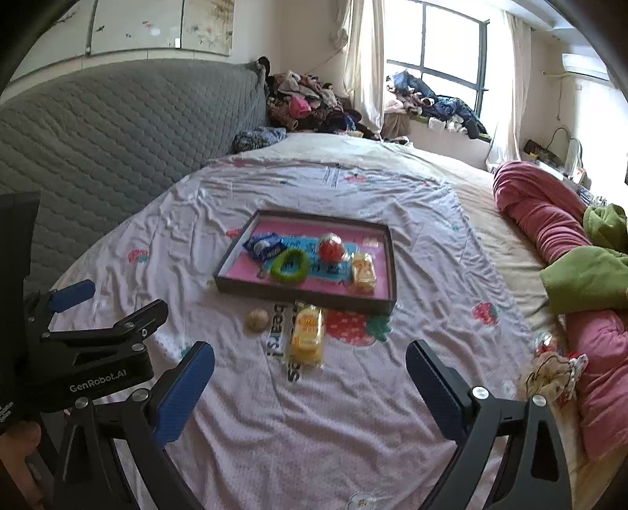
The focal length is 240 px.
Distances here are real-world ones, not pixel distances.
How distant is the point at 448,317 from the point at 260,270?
0.34m

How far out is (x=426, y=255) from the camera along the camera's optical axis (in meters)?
0.48

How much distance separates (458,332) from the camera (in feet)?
1.08

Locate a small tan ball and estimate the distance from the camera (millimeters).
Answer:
(258, 320), 340 millimeters

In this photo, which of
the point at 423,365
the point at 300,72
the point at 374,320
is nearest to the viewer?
the point at 423,365

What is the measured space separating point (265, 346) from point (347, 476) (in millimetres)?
204

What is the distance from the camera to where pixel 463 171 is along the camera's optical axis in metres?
1.12

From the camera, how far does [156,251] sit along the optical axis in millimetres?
461

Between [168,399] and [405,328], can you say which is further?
[405,328]

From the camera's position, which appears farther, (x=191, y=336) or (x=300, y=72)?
(x=300, y=72)

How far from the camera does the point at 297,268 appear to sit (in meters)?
0.44

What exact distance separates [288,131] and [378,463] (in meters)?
1.88

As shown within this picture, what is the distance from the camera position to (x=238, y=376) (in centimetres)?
27.7

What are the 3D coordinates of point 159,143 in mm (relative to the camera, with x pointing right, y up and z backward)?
(-578, 495, -679)

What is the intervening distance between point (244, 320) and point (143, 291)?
214 millimetres

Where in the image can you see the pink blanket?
[550, 224]

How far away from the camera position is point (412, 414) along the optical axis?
0.24m

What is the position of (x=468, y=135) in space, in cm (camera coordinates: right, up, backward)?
(182.3, 161.5, -202.3)

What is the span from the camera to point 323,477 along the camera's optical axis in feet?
0.61
